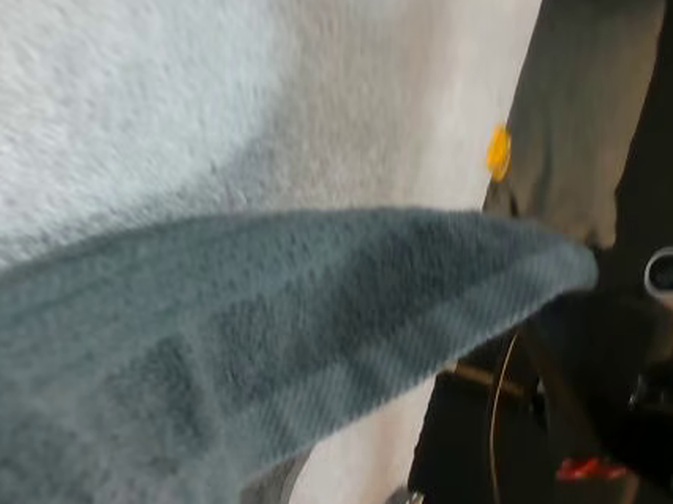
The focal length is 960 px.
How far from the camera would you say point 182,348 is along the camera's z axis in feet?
0.591

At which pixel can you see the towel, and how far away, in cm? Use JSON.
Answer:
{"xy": [199, 354], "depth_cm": 18.5}

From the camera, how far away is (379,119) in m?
0.435

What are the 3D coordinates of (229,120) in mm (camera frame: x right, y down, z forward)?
(-32, -39, 290)

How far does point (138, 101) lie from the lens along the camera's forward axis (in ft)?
0.779

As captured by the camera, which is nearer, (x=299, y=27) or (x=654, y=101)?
(x=299, y=27)

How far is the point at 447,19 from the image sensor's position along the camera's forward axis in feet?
1.630

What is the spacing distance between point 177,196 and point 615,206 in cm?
97.5

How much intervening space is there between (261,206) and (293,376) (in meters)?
0.137

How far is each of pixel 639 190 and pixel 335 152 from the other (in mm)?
887

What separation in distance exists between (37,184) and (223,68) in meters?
0.083

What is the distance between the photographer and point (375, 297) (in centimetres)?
21.5

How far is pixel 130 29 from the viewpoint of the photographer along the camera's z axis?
225mm

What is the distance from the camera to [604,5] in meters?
1.119

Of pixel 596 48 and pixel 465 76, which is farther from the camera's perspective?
pixel 596 48

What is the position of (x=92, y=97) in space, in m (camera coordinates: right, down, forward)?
(-0.055, -0.035, 0.218)

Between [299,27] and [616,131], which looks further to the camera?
[616,131]

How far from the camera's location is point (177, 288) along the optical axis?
18.3 centimetres
